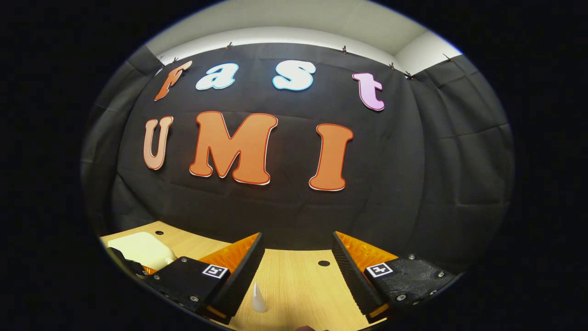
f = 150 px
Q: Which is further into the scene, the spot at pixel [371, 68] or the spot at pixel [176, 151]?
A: spot at pixel [371, 68]
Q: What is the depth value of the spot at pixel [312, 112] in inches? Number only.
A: 23
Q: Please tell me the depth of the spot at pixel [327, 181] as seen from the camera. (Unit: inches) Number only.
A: 23
